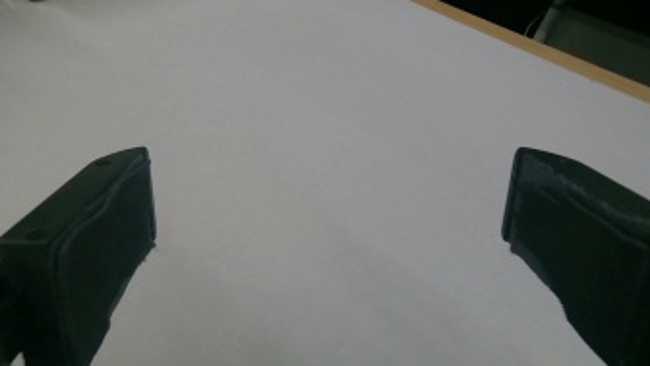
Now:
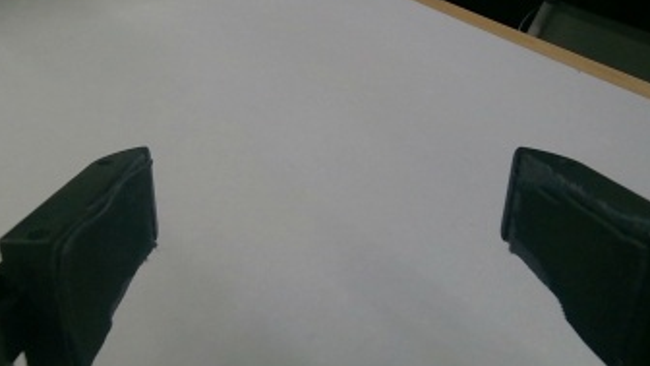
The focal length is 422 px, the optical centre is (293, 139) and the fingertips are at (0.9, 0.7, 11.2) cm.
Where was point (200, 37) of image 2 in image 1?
[216, 44]
